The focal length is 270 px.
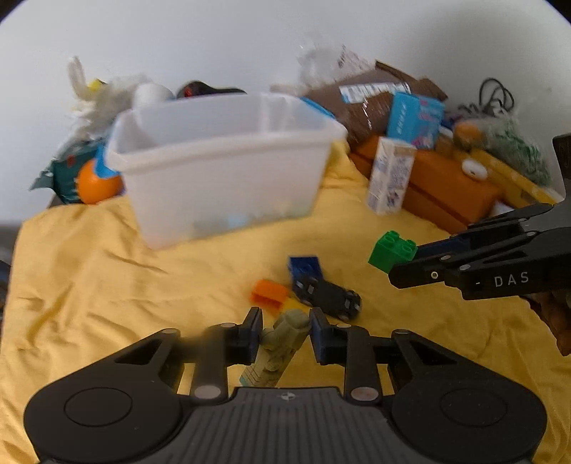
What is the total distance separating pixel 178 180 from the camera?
0.250m

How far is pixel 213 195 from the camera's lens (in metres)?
0.285

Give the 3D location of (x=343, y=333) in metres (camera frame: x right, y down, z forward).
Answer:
(0.023, 0.033, 0.102)

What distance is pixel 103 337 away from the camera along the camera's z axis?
191 mm

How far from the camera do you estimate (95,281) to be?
0.791ft

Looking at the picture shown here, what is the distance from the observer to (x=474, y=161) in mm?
346

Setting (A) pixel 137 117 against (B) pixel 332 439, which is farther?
(A) pixel 137 117

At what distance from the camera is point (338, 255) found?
0.313 m

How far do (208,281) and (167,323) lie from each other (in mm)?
64

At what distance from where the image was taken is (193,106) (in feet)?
1.111

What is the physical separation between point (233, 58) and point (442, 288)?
677mm

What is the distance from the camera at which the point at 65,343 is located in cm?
17.6

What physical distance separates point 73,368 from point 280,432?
0.743 feet

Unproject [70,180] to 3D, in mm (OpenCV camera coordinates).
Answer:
(-408, -133, 371)

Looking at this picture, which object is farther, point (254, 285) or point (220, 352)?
point (254, 285)

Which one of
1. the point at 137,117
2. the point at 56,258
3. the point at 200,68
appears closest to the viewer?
the point at 56,258

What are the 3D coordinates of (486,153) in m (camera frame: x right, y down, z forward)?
(0.365, -0.175, 0.355)

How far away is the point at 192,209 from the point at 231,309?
0.123 m

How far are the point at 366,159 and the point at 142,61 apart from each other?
0.562 metres

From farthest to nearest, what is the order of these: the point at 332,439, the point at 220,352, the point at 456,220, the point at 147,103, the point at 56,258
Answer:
the point at 147,103, the point at 456,220, the point at 56,258, the point at 220,352, the point at 332,439

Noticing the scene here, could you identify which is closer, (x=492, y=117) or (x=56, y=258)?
(x=56, y=258)

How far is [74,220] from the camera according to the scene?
0.967ft

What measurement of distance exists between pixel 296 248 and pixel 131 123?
290mm
